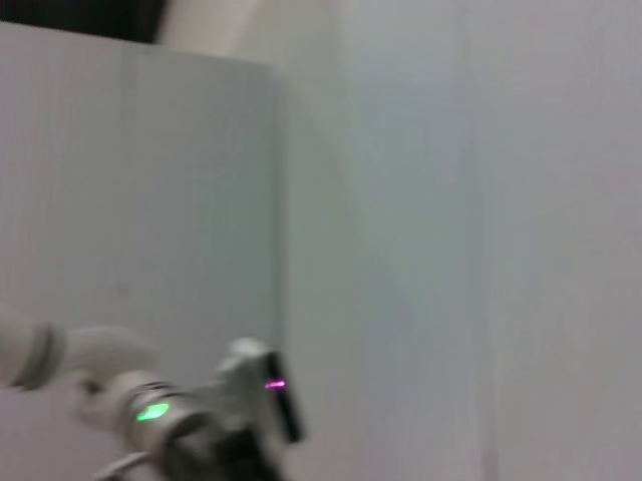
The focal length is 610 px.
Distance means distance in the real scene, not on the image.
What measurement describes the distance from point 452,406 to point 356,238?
38.0cm

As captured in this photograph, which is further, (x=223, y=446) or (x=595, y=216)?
(x=595, y=216)

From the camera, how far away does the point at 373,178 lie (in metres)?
1.039

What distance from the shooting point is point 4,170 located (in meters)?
1.393

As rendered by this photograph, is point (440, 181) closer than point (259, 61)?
Yes

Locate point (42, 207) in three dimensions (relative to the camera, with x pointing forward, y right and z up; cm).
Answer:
(140.9, -65.5, 8.0)

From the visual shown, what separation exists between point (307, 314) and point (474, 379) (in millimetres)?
592

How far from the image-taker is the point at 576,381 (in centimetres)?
61.3

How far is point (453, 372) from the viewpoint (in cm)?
80.4

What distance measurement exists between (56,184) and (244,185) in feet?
1.410

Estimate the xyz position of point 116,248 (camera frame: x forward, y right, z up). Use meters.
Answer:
(1.440, -0.497, -0.013)

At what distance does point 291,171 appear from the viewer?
1435 mm

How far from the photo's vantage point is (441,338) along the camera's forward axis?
832 millimetres

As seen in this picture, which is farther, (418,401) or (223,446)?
(418,401)

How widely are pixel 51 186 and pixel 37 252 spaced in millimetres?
153

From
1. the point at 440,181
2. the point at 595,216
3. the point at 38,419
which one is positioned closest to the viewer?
the point at 595,216

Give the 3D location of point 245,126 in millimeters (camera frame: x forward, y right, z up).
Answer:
(1528, -207, 292)

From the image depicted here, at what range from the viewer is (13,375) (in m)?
0.489

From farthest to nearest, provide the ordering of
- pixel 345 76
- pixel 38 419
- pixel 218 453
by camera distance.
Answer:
pixel 38 419, pixel 345 76, pixel 218 453

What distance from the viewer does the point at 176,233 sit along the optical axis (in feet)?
4.829

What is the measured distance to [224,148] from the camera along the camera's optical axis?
1511 mm

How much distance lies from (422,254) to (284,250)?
648mm

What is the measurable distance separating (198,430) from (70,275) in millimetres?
1131
